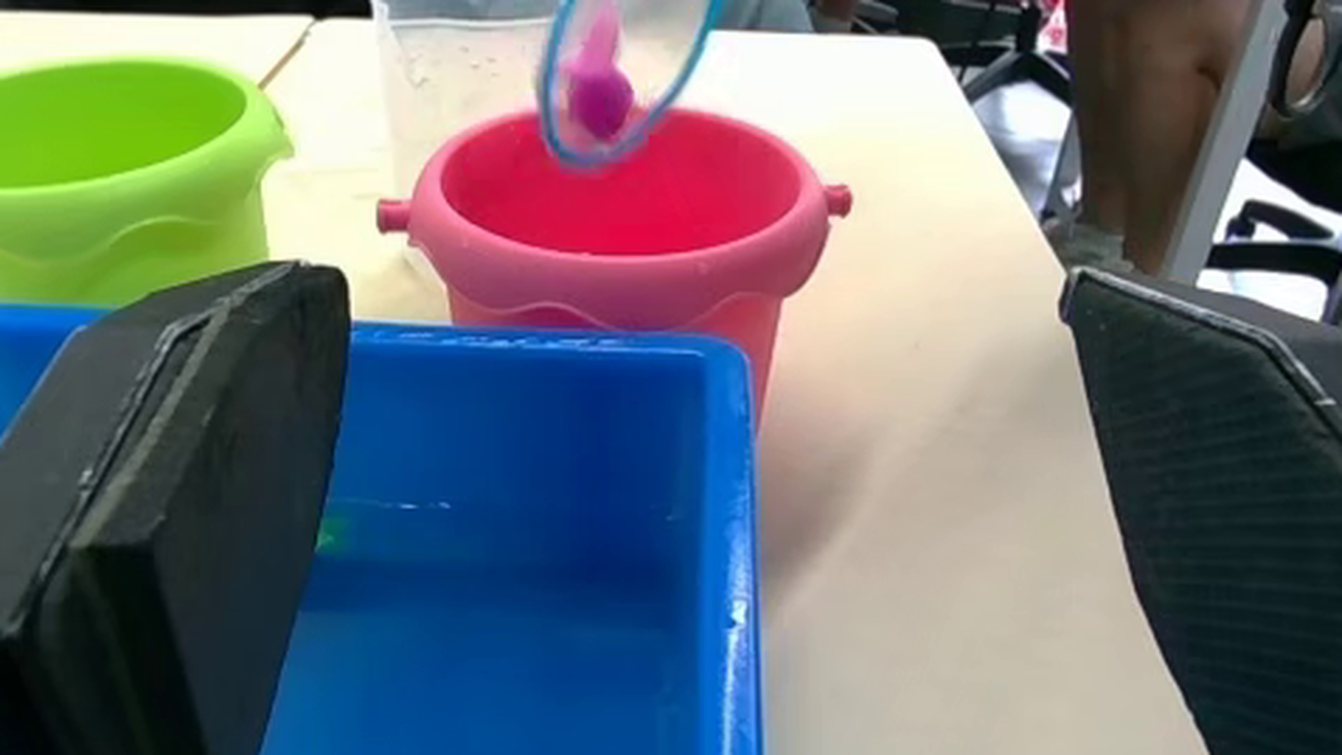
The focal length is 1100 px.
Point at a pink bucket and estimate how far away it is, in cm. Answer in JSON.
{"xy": [708, 217], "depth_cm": 34.3}
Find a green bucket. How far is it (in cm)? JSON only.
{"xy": [60, 217], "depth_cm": 29.6}
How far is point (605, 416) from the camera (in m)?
0.259
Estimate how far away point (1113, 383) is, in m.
0.092
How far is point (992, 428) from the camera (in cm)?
36.5
